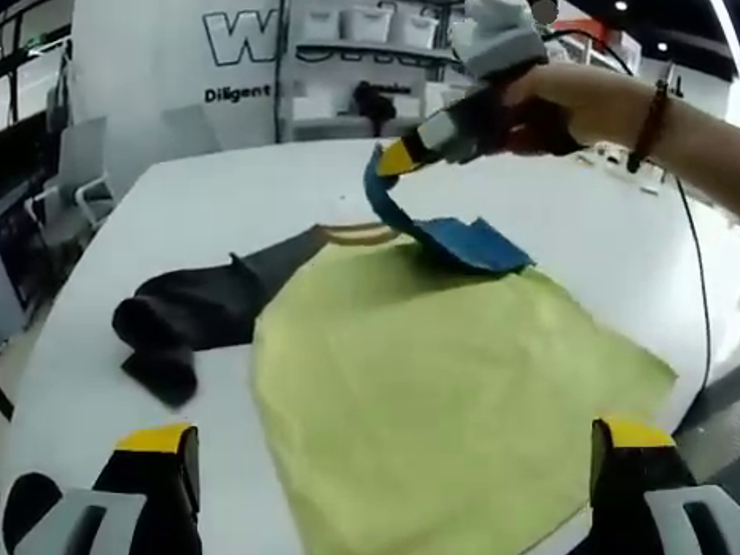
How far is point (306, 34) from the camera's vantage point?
5.649 feet

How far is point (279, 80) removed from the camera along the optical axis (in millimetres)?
2255

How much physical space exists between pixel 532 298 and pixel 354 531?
1.010 ft

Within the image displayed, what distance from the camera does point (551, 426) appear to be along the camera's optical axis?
21.3 cm

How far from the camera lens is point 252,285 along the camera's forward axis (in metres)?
0.35

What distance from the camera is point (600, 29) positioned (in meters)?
2.96

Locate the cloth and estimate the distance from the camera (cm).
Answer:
(436, 406), 23.5 cm

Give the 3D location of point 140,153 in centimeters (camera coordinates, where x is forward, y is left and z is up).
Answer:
(198.9, 174.7, 91.8)

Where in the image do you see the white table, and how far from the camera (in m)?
[198, 197], 0.605 m

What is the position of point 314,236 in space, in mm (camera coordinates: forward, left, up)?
(454, 76, 56)

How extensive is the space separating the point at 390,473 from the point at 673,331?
0.39 metres

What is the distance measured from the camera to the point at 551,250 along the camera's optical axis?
0.47 metres

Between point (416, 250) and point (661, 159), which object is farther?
point (416, 250)

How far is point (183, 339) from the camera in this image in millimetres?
261

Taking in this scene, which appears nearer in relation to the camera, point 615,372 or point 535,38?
point 535,38

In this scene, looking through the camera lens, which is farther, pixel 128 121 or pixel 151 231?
pixel 128 121

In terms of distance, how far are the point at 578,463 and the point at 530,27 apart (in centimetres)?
32.5

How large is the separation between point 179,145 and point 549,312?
191.8 cm

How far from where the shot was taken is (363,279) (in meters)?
0.37
